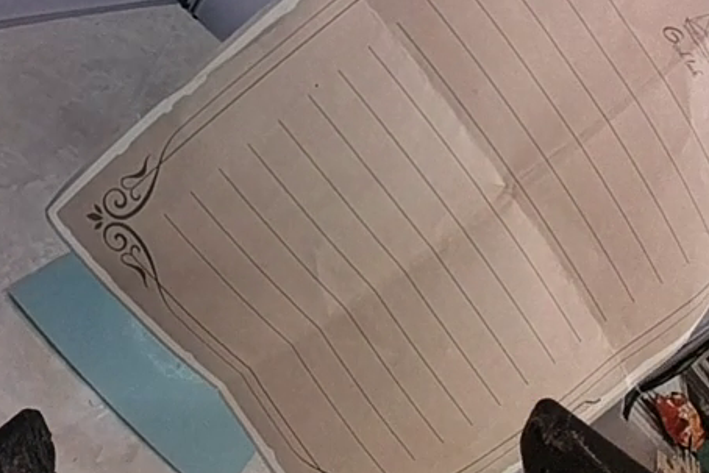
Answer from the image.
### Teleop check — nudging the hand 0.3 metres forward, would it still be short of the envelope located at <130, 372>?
No.

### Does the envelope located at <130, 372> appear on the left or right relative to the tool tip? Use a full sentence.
To line up with the envelope located at <130, 372>, the gripper must shift left.

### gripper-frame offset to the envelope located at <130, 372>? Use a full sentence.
The fingertips will meet the envelope located at <130, 372> after a gripper-frame move of 0.112 metres to the left, 0.220 metres down and 0.219 metres forward.

